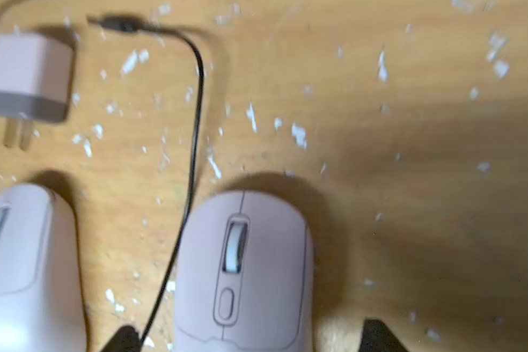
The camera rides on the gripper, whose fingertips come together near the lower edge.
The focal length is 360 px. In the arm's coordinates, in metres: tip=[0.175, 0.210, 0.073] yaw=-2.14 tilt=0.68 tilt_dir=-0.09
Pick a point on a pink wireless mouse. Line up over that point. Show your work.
Pink wireless mouse: at (244, 292)
Where the gripper would land: (280, 301)
Gap right in the picture: about -0.012 m
Gap up in the picture: about 0.002 m
Picture right, in the arm's axes = (cos(yaw), sin(yaw)) = (cos(-2.14), sin(-2.14)) = (-0.539, -0.842)
Picture up, in the arm's axes = (-sin(yaw), cos(yaw)) = (0.842, -0.539)
Move = gap right * picture right + gap up * picture up = -0.012 * (-0.539, -0.842) + 0.002 * (0.842, -0.539) = (0.008, 0.009) m
Goal = tip + move = (0.175, 0.210) + (0.008, 0.009) = (0.183, 0.219) m
Length of the move = sqrt(0.008^2 + 0.009^2) = 0.012 m
Lined up before moving (within 0.02 m)? 0.012 < 0.02, so yes
